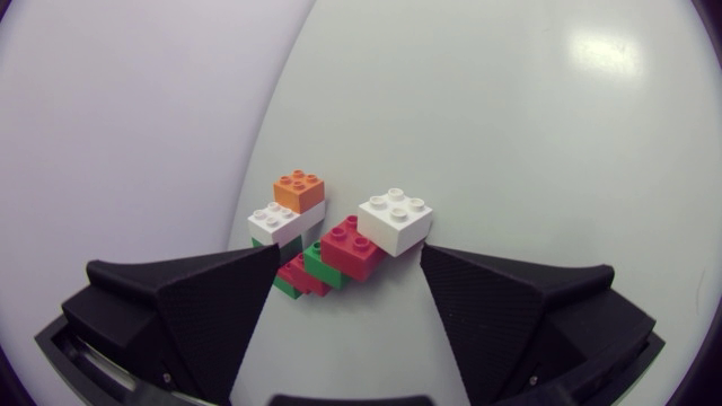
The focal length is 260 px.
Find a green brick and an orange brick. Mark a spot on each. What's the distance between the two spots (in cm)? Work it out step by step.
Green brick: at (319, 270), depth ≈ 16.2 cm
Orange brick: at (299, 193), depth ≈ 19.9 cm
Gap across the image ≈ 5.3 cm
Depth gap = 19.9 − 16.2 = 3.7 cm
Straight-line distance = √(gap across the image² + depth gap²) = √(5.3² + 3.7²) = 6.5 cm
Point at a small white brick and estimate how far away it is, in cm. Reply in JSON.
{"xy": [395, 214], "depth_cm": 13.4}
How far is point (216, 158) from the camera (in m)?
0.42
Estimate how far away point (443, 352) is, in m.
0.12
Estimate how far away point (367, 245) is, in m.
0.14
